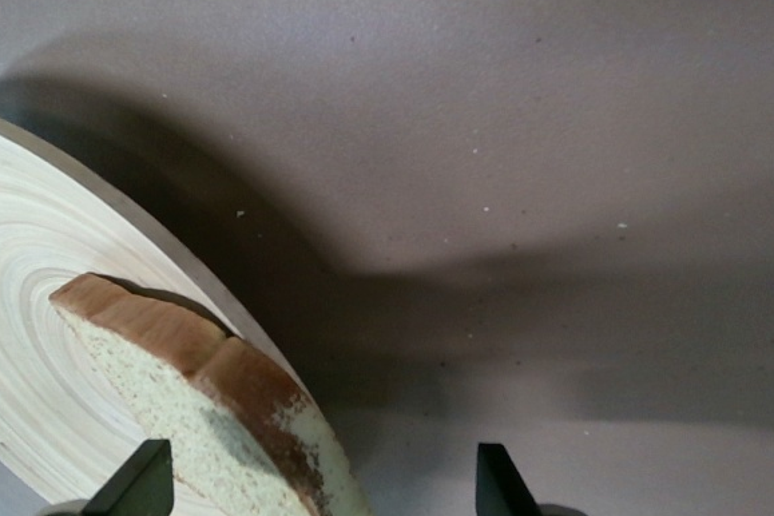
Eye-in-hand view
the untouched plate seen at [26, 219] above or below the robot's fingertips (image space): above
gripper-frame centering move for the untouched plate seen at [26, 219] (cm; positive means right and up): (-12.4, 7.3)
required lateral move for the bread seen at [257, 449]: left
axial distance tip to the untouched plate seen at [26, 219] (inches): 2.1
